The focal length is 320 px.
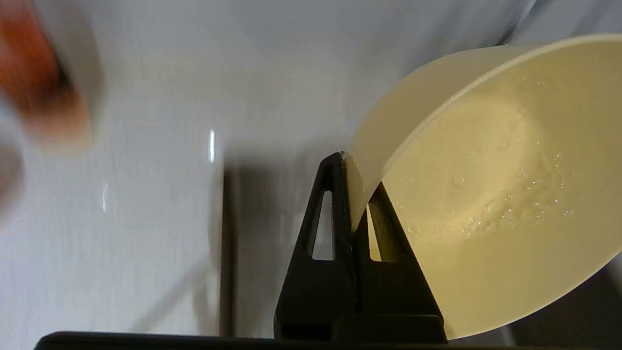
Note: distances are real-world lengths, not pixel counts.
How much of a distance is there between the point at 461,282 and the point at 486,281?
0.01 meters

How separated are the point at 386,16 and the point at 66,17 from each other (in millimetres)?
338

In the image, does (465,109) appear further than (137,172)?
No

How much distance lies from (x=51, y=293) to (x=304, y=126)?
304mm

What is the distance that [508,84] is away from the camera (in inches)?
5.03

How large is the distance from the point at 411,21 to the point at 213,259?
338 millimetres

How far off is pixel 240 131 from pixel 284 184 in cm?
8.3

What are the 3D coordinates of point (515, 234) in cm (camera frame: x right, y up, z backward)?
(9.5, -2.4, -15.0)

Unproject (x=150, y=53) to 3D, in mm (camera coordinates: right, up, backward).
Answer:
(-186, 147, -359)

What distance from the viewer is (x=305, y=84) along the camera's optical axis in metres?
0.42

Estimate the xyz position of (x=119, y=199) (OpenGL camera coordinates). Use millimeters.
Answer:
(-188, -16, -306)

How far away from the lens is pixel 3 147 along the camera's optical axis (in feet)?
0.99

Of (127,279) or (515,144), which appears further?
(127,279)

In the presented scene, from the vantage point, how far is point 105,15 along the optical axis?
0.33 m

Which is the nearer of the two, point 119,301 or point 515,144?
point 515,144

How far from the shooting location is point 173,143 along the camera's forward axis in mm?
354

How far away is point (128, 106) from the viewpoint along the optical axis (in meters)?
0.36

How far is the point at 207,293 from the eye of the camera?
0.28 meters

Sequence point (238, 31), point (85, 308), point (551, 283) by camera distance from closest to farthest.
point (551, 283) < point (85, 308) < point (238, 31)

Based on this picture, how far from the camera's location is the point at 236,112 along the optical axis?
1.308ft

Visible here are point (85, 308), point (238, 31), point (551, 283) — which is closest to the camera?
point (551, 283)

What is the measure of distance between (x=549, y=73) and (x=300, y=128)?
319 mm

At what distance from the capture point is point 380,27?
369 mm
